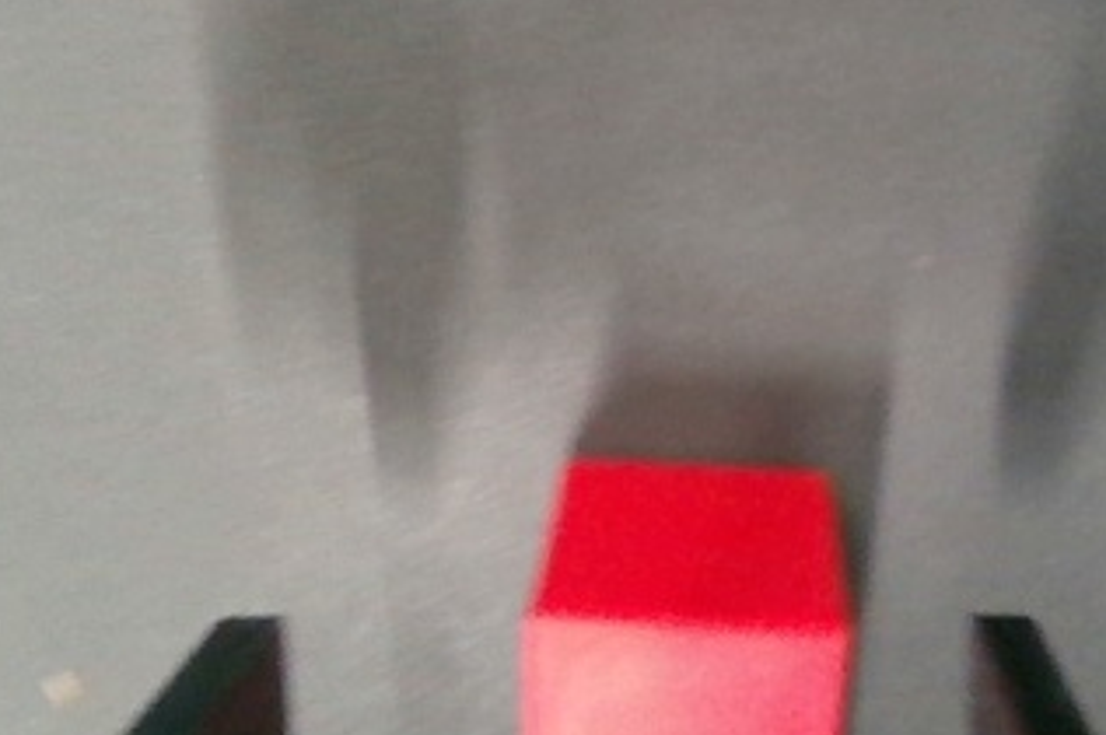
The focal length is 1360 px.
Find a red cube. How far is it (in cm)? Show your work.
Pixel: (691, 610)
Opposite edges: (522, 664), (843, 682)
Span in pixels = sqrt((843 - 522)^2 + (682 - 664)^2) = 322 px
Real span ≈ 3.5 cm
Distance from the camera = focal length * real span / span in pixels = 1360 * 3.5 / 322 = 14.8 cm
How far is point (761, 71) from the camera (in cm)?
16.3
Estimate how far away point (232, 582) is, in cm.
18.4
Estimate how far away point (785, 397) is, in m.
0.175
